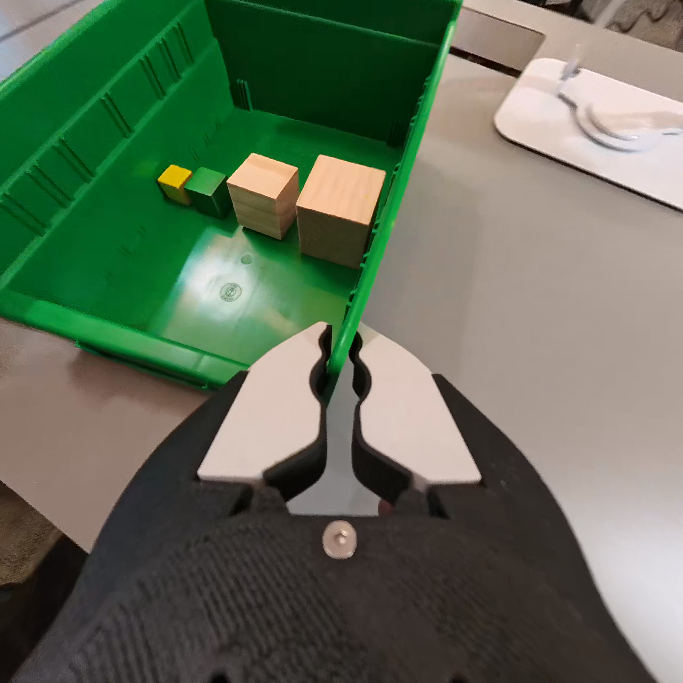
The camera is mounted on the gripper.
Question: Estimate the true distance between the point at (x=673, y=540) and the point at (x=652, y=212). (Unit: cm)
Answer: I'd say 27.7 cm.

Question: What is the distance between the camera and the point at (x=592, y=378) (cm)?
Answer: Depth: 21.0 cm.

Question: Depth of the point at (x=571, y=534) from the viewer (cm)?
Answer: Approximately 5.6 cm.

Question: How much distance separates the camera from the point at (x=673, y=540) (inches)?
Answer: The depth is 6.8 in.

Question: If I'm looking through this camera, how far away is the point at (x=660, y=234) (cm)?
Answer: The point at (x=660, y=234) sits about 26.1 cm away.

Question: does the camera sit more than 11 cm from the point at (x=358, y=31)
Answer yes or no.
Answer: Yes.

